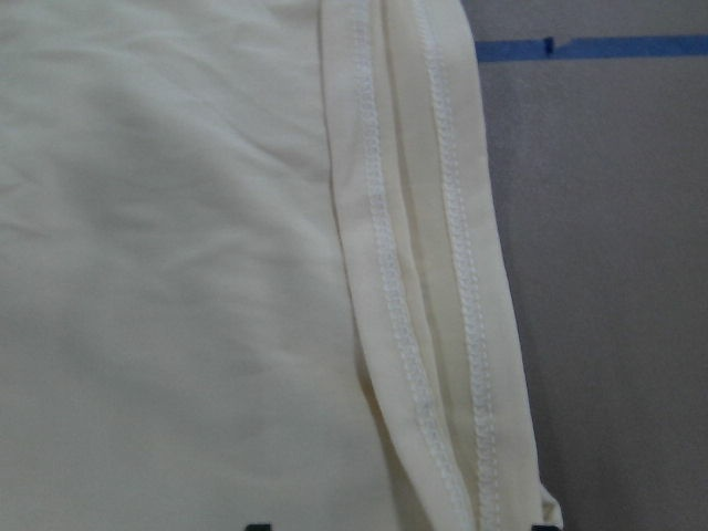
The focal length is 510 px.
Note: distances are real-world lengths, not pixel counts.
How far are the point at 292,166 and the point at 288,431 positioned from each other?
0.10 meters

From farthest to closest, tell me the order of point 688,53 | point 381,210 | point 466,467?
point 688,53 → point 381,210 → point 466,467

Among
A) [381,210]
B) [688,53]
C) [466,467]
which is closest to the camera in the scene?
[466,467]

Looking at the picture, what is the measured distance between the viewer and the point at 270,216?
19.5 cm

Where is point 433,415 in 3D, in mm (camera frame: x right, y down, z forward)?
(26, 51, 173)

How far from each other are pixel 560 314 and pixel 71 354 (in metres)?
0.18

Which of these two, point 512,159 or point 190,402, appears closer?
point 190,402

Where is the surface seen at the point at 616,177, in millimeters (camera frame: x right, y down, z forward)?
(101, -34, 199)

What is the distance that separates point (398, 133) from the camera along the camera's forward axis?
0.21m

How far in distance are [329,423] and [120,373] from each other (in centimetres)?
7.7

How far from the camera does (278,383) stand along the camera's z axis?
0.594ft

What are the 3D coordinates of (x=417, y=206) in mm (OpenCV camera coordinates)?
(24, -22, 195)

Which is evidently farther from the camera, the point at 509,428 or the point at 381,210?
the point at 381,210

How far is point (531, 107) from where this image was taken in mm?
209

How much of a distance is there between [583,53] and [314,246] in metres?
0.14

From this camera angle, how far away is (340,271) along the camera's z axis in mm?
186

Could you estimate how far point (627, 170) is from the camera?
0.20 m

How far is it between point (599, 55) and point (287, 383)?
0.18 metres

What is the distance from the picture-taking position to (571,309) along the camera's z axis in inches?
7.30

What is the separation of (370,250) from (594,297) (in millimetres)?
84

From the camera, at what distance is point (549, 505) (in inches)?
6.61

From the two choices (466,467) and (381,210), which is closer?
(466,467)

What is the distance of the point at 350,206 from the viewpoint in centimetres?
19.1
